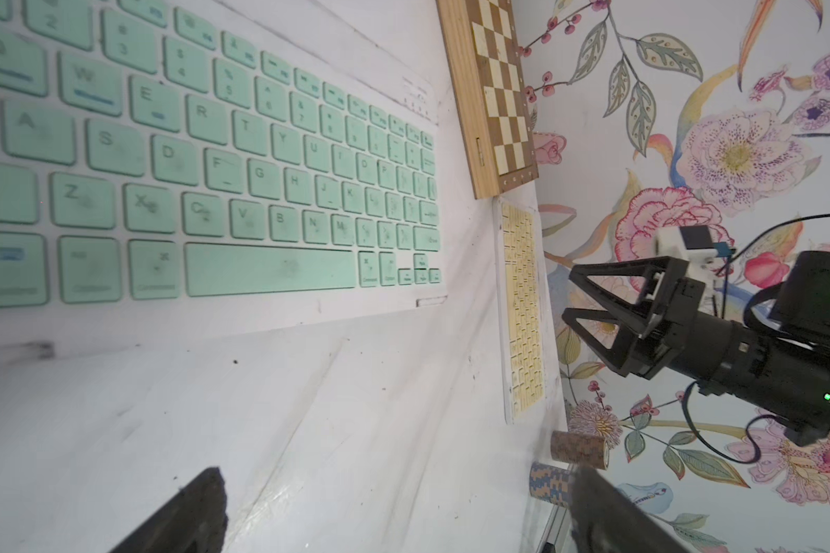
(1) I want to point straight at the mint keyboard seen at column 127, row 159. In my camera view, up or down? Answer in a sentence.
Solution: Go up to aim at the mint keyboard.
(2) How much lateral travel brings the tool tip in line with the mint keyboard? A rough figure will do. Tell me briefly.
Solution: For the mint keyboard: 3 inches left.
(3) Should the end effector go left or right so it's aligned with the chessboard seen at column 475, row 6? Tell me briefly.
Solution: Easy: right.
